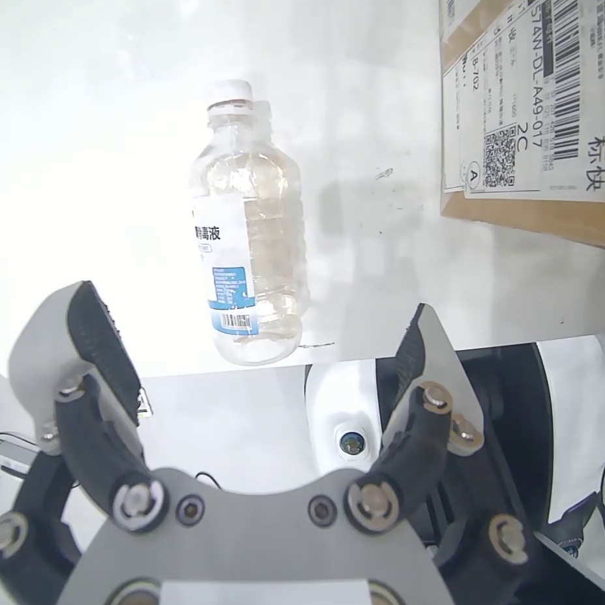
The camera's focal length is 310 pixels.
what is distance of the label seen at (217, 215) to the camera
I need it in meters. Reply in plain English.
The depth of the label seen at (217, 215) is 0.186 m.
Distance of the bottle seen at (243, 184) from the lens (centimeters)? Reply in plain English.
From where the picture was taken, the bottle seen at (243, 184) is about 18.7 cm away.
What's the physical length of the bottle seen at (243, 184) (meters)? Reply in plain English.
Taking its longest dimension, the bottle seen at (243, 184) measures about 0.178 m.
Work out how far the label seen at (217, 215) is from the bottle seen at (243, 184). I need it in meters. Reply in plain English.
Between the label seen at (217, 215) and the bottle seen at (243, 184), the distance is 0.025 m.
